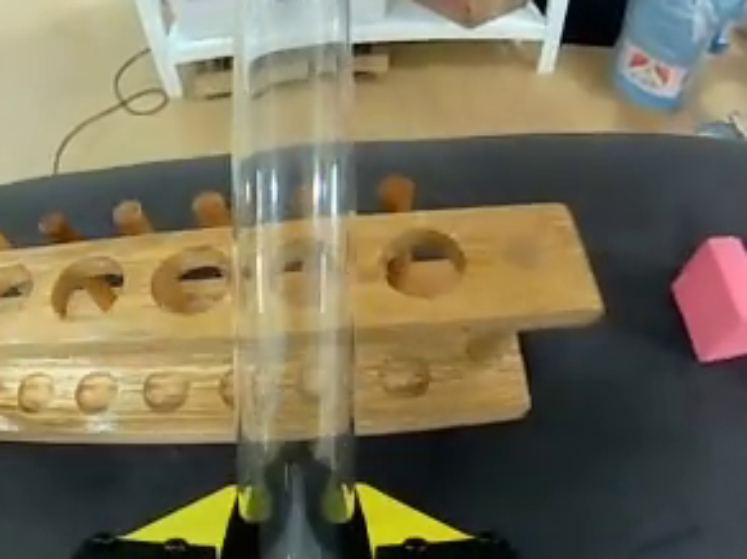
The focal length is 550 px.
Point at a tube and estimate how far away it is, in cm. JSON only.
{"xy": [291, 57], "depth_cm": 9.8}
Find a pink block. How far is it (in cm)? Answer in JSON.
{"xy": [720, 301], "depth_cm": 18.0}
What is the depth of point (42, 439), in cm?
20.3
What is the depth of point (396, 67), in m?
1.503
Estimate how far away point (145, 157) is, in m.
1.438
